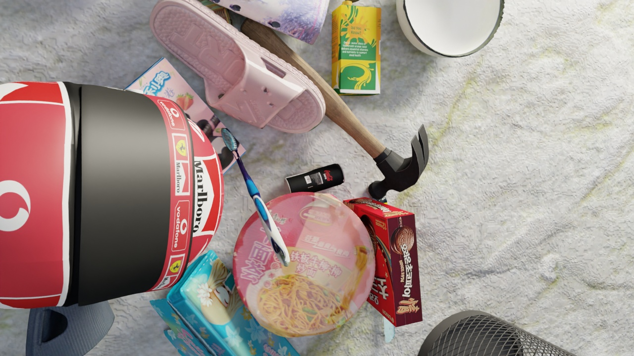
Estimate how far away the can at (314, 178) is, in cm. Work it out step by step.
Edges: (288, 188), (343, 171)
Physical span ≈ 7.9 cm
Span in the image = √((343 − 288)² + (188 − 171)²) = 58 px
Focal length ≈ 450 px
Depth = focal length × physical span / span in the image = 450 × 7.9 / 58 = 61.3 cm
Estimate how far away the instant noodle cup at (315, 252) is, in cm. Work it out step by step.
Edges: (303, 192), (303, 336)
Physical span ≈ 19.1 cm
Span in the image = 336 − 192 = 144 px
Depth = focal length × physical span / span in the image = 450 × 19.1 / 144 = 59.7 cm
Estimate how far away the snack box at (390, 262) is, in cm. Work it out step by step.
Edges: (369, 198), (401, 326)
Physical span ≈ 17.6 cm
Span in the image = √((401 − 369)² + (326 − 198)²) = 132 px
Depth = focal length × physical span / span in the image = 450 × 17.6 / 132 = 60.0 cm
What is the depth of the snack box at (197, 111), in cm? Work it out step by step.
Edges: (135, 78), (234, 163)
Physical span ≈ 16.0 cm
Span in the image = √((234 − 135)² + (163 − 78)²) = 130 px
Depth = focal length × physical span / span in the image = 450 × 16.0 / 130 = 55.4 cm
